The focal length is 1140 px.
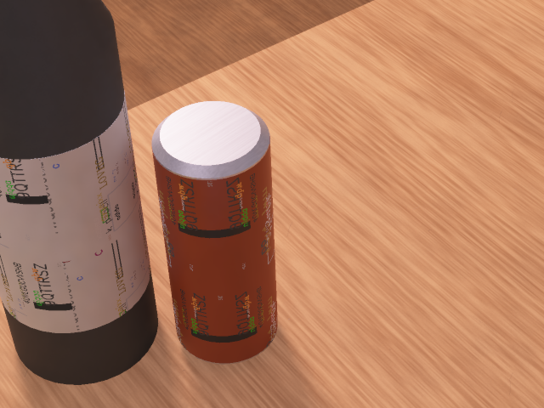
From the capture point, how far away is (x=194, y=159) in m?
0.49

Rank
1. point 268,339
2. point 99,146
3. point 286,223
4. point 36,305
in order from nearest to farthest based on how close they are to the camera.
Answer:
point 99,146, point 36,305, point 268,339, point 286,223

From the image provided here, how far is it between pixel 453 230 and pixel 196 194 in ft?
0.67

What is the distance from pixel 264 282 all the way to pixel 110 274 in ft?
0.24

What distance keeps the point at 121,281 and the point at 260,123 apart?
0.10 m

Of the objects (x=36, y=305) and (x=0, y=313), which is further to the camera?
(x=0, y=313)

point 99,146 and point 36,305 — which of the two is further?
point 36,305

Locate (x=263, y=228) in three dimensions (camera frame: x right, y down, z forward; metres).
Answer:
(-0.004, 0.011, 0.526)

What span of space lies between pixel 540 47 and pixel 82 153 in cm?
40.3

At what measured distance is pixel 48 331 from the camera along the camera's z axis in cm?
54.7

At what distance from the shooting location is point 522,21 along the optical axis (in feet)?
2.61

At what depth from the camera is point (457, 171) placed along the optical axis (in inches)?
26.87

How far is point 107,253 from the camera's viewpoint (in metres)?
0.52

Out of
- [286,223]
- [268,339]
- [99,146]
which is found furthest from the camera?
[286,223]

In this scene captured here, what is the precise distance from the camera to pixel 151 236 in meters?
0.65

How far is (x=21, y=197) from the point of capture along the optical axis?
0.49 metres

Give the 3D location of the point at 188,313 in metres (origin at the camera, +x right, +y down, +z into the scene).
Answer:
(-0.041, 0.053, 0.557)

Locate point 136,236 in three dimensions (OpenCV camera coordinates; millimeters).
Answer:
(-64, 15, 538)

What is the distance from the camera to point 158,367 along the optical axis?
0.58m

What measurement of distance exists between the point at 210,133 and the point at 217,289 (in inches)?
3.09

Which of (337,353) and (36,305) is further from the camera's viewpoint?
(337,353)

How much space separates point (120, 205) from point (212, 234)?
0.143 ft

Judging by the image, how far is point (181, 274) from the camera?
540mm
